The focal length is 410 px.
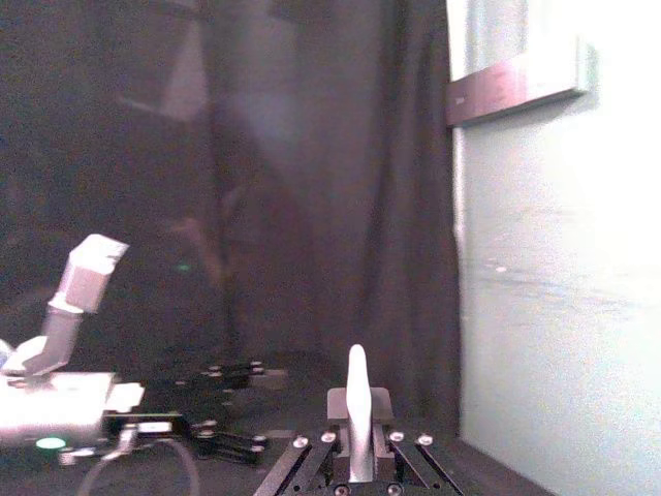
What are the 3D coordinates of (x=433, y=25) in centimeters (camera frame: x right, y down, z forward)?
(21.6, -46.8, 84.5)

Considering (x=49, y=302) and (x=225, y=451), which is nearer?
(x=225, y=451)

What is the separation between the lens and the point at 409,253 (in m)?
0.880

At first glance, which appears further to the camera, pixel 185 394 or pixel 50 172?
pixel 50 172

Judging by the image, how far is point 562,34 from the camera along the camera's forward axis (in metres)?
0.671

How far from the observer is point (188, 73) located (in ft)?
2.437

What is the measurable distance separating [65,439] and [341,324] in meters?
0.617

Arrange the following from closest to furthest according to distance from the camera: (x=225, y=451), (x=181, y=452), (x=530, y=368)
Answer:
(x=225, y=451)
(x=181, y=452)
(x=530, y=368)

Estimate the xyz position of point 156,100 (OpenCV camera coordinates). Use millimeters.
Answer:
(-313, -267, 730)

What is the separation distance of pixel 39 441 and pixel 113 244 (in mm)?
167

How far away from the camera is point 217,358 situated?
82.7 cm

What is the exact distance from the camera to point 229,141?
0.783 metres

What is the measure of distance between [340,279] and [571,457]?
1.723 ft

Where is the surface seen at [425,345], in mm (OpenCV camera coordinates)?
(205, 209, 878)

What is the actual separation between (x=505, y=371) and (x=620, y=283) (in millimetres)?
282

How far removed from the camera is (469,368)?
0.882 m

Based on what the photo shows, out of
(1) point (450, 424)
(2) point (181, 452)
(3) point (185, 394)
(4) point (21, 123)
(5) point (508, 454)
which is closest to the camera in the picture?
(3) point (185, 394)

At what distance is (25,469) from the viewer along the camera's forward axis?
1.477ft

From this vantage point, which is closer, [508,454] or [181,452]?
[181,452]

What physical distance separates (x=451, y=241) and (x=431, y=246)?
44 mm

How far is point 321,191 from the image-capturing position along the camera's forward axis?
33.44 inches

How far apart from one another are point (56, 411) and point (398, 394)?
71.6 cm

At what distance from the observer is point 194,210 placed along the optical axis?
0.776m
